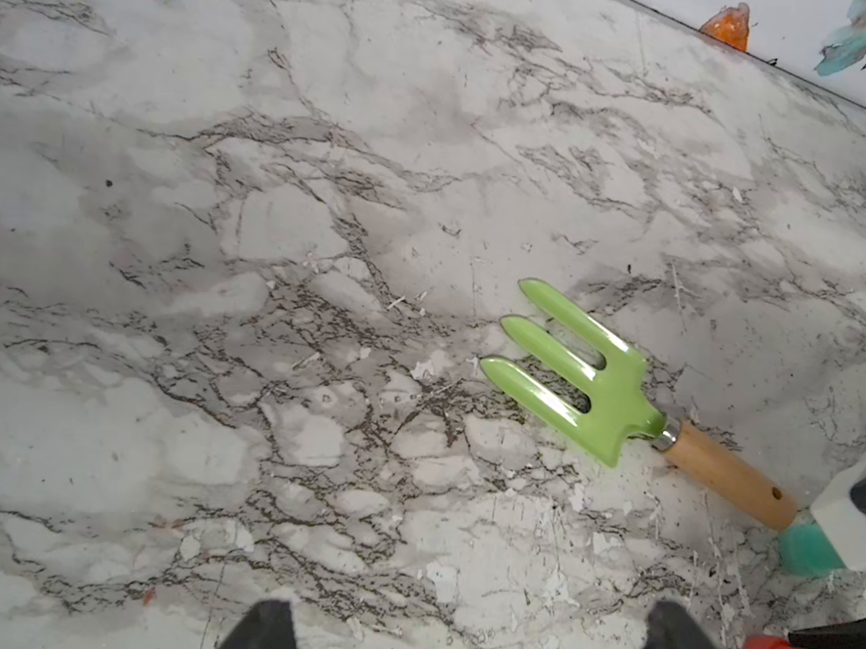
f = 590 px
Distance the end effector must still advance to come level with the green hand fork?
Roughly 0.197 meters
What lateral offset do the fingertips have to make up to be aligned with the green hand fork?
0.087 meters to the right
